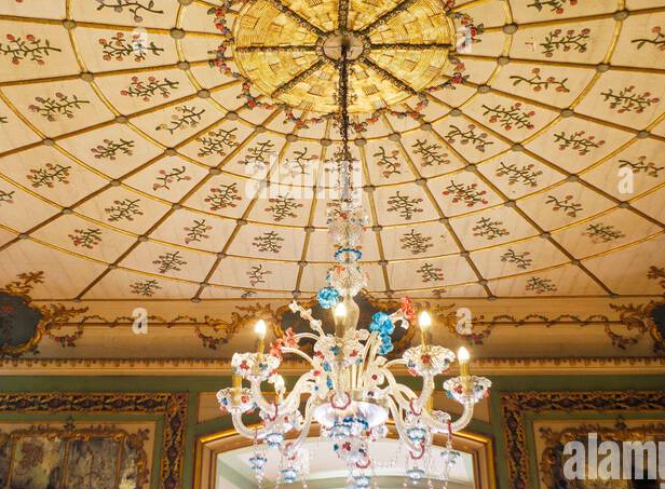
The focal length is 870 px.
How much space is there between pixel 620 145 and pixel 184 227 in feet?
13.6

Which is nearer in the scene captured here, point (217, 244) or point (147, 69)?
point (147, 69)

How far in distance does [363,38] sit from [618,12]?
1.81m

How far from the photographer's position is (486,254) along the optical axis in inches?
361

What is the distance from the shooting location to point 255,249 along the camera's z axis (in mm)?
9073

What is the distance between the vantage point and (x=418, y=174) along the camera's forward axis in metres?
7.89

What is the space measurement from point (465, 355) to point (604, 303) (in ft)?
15.5

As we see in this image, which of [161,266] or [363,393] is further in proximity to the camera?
[161,266]

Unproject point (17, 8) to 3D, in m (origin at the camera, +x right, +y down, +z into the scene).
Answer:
(-2.23, -1.68, 6.08)

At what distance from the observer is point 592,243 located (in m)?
8.94

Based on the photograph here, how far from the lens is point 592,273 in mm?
9473

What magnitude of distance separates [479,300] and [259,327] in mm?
4568

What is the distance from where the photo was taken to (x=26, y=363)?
405 inches

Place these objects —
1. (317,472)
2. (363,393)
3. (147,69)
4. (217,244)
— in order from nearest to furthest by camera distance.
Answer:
(363,393), (147,69), (217,244), (317,472)

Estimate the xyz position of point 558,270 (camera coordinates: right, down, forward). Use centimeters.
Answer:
(242, 28, 943)

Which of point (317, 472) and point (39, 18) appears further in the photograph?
point (317, 472)

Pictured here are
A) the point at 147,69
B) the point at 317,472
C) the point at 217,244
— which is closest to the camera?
the point at 147,69

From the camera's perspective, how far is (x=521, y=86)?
271 inches

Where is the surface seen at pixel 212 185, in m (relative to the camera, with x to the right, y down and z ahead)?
(-1.11, -0.55, 7.97)

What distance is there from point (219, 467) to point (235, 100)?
5.21 metres

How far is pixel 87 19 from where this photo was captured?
620 centimetres

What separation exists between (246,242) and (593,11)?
417 cm

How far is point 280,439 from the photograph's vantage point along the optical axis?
214 inches
